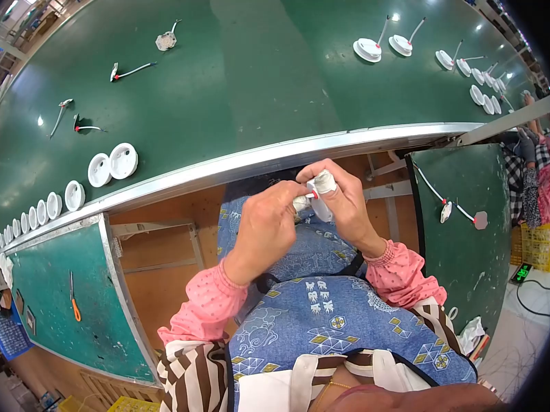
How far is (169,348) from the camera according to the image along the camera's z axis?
0.264m

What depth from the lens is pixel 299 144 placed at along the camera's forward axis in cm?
35.6

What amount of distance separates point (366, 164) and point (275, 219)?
96.8 cm

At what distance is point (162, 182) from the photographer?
33.6 centimetres

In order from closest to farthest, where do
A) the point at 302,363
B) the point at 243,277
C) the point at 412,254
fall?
the point at 302,363 < the point at 243,277 < the point at 412,254

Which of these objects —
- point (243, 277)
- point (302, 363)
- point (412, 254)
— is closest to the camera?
point (302, 363)

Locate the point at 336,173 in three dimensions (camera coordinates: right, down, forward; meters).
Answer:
(0.079, -0.042, 0.260)

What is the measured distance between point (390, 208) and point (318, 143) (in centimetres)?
78.1

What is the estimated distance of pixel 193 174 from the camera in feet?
1.116

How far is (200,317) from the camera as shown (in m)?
0.263

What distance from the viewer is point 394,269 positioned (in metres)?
0.290

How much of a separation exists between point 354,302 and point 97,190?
1.785 ft

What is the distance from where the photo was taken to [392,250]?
288mm

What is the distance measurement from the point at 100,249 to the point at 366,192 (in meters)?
0.839

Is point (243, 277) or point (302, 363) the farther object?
point (243, 277)

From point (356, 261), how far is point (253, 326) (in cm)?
26.1

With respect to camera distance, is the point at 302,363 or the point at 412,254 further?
the point at 412,254

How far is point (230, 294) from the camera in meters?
0.254

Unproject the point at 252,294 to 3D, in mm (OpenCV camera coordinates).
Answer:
(-44, 182, 407)

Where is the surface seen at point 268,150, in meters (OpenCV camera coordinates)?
(-0.011, -0.095, 0.355)

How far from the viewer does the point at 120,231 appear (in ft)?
1.427

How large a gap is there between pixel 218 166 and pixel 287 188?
157mm
